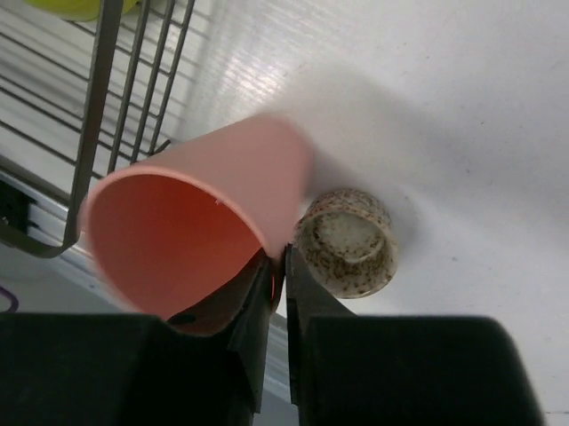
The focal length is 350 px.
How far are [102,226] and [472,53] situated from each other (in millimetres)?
211

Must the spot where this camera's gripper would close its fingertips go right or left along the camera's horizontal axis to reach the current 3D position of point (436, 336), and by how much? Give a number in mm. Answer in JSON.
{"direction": "right", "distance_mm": 19}

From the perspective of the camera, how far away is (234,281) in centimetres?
10.2

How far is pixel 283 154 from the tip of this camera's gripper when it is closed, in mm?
72

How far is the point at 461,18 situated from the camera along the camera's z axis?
7.41 inches

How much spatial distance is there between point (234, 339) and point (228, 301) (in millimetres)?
16

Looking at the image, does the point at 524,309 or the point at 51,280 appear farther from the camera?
the point at 51,280

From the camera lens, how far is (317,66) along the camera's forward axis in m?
0.22

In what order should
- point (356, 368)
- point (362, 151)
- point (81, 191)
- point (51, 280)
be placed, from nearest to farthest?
point (356, 368), point (81, 191), point (362, 151), point (51, 280)

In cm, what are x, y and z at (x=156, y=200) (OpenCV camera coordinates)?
(-6.9, -0.6, 17.9)

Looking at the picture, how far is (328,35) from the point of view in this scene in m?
0.21

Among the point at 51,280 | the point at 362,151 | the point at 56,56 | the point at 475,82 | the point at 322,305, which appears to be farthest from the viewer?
the point at 51,280

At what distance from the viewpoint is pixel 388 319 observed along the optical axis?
0.03 meters

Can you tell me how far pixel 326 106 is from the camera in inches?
8.96

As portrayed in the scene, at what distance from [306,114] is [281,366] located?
0.25 metres

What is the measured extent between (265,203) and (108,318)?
0.11m

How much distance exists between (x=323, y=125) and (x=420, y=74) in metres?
0.07

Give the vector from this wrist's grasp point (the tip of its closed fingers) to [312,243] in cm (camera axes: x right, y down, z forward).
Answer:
(2.2, 0.7, 12.1)

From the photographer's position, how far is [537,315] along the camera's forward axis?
25.8 cm

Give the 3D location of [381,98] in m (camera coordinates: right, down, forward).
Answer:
(0.056, -0.070, 0.217)

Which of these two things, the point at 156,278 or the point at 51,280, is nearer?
the point at 156,278

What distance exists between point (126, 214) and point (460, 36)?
199 millimetres

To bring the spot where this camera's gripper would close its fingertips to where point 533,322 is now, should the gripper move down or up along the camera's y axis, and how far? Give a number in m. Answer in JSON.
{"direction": "down", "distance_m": 0.066}

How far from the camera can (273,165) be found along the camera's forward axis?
7.03 inches

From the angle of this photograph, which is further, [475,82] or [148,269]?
[475,82]

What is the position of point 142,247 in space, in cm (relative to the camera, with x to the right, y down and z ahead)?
(-7.3, 1.8, 17.1)

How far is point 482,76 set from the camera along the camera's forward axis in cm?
19.8
